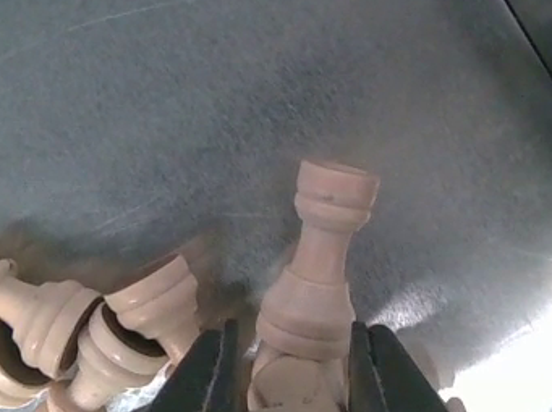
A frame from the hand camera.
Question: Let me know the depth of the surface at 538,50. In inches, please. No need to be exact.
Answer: 4 inches

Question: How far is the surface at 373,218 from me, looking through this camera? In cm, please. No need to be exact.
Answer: 12 centimeters

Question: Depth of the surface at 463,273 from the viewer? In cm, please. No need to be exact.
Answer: 12 centimeters

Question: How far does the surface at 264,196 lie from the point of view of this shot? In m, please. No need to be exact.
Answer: 0.12 meters

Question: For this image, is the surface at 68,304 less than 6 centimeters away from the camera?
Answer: No

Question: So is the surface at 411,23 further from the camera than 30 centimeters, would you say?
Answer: No

